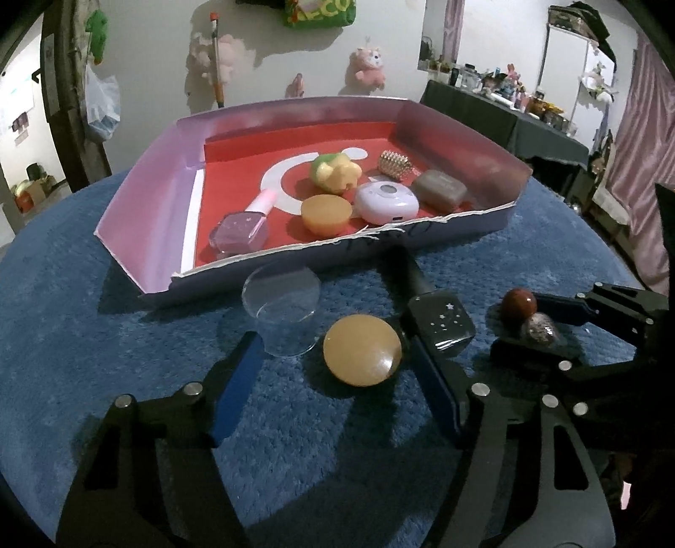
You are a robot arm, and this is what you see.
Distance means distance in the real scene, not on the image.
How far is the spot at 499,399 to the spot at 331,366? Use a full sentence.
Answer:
The Euclidean distance from the spot at 499,399 to the spot at 331,366 measures 73mm.
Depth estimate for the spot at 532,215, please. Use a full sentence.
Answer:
Relative to the camera, the spot at 532,215 sits at a depth of 247mm.
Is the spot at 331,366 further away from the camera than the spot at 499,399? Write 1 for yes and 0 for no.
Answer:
1
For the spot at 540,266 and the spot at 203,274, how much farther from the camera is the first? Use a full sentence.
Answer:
Seen from the camera, the spot at 540,266 lies further off than the spot at 203,274 by about 67mm.
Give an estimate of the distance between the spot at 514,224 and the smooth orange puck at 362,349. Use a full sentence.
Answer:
The distance from the spot at 514,224 to the smooth orange puck at 362,349 is 226mm.
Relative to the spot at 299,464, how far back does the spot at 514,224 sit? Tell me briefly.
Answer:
Depth-wise, the spot at 514,224 exceeds the spot at 299,464 by 135mm.
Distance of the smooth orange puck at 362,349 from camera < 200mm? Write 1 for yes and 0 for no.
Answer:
1
